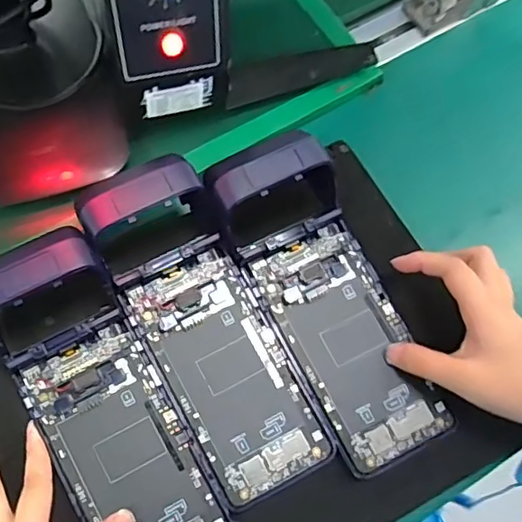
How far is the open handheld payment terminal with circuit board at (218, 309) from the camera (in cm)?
34.2
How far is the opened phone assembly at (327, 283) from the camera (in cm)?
36.1
